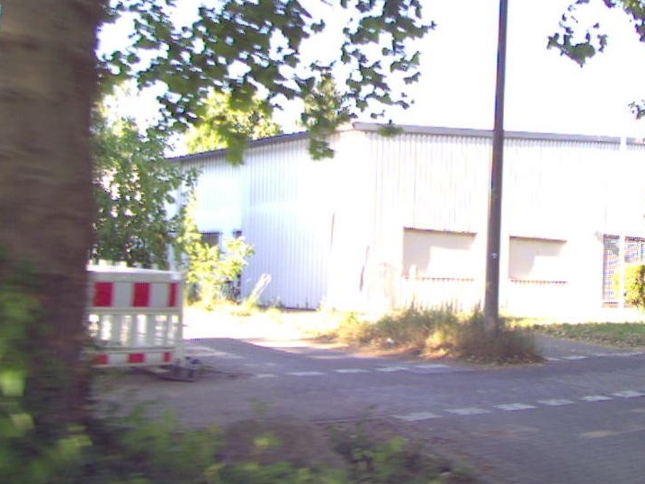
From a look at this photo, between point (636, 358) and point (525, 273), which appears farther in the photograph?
point (525, 273)

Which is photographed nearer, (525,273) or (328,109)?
(328,109)

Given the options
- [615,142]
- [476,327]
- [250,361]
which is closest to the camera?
[250,361]

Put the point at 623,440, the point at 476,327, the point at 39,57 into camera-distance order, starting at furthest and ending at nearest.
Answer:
the point at 476,327 → the point at 623,440 → the point at 39,57

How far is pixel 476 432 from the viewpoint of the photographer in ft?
25.5

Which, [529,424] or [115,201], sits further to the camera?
[115,201]

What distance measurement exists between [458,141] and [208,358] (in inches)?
605

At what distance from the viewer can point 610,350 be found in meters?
15.5

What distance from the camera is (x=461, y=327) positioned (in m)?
13.6

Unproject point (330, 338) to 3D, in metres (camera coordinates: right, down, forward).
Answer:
(0.15, 1.56, 14.92)

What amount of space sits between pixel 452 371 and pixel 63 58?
872 centimetres

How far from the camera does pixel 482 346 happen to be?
43.6 ft

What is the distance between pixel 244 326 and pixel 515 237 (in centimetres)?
1297

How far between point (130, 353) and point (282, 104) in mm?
2936

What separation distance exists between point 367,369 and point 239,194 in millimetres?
18132

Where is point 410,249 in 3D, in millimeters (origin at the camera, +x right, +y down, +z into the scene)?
(2449, 210, 24429)

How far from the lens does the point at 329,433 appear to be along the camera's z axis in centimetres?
720

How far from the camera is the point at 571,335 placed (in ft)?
58.5

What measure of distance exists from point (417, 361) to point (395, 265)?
11.4 metres

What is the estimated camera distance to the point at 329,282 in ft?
55.6

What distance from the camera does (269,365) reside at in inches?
448

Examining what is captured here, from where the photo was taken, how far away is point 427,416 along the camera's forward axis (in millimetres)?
8410

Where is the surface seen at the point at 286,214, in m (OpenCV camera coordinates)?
(-1.00, -0.74, 25.84)
